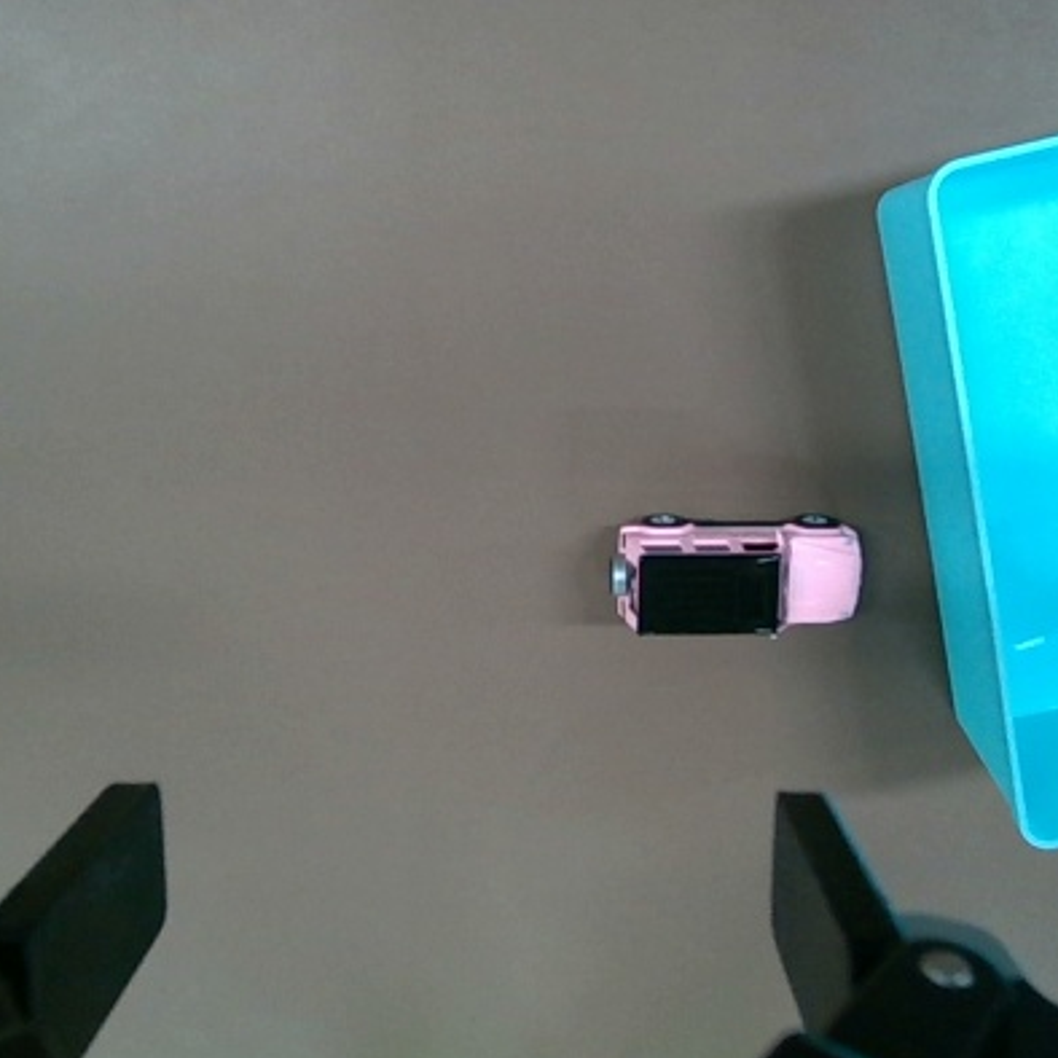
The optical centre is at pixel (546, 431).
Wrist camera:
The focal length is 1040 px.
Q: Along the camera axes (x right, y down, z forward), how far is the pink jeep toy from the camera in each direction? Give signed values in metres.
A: (0.068, 0.071, 0.508)
